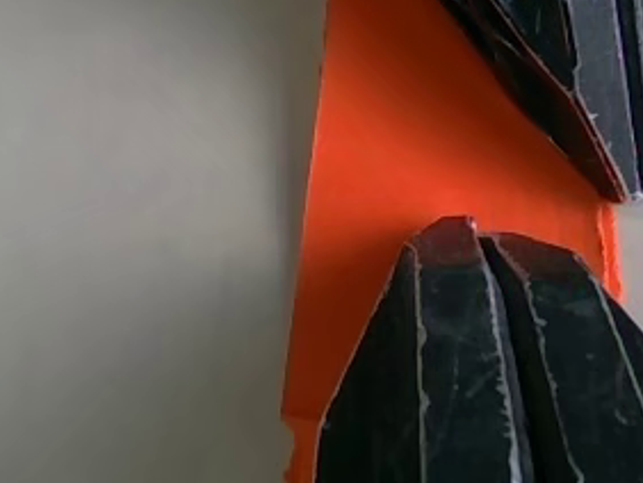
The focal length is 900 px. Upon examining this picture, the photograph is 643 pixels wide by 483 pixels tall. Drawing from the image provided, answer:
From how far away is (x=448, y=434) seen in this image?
6.2 centimetres

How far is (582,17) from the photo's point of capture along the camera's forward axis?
0.092 meters

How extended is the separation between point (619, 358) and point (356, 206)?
0.153 feet

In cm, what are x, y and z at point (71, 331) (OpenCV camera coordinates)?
(-2.8, 1.0, 10.6)

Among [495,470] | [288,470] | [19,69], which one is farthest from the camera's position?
[19,69]

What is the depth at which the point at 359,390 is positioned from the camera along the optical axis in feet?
0.232

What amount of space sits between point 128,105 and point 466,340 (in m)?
0.064

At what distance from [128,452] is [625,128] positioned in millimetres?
66

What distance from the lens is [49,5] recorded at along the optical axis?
0.123 meters

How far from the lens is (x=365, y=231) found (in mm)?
110

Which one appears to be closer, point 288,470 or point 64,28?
point 288,470

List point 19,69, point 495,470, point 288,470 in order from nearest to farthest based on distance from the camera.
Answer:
point 495,470, point 288,470, point 19,69

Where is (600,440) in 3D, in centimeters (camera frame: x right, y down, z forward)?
(2.0, 1.4, 6.3)

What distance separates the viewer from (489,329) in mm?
73

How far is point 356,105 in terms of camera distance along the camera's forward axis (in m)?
0.112

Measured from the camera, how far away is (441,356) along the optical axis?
0.069 meters

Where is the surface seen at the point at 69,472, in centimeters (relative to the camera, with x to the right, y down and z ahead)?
(-2.6, 2.4, 10.0)

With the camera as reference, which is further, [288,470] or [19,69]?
[19,69]

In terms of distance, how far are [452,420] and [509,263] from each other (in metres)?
0.031

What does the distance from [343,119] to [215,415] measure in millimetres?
38

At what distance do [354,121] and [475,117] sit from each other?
0.015m

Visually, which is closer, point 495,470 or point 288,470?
point 495,470

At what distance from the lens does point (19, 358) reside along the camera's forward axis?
4.15 inches
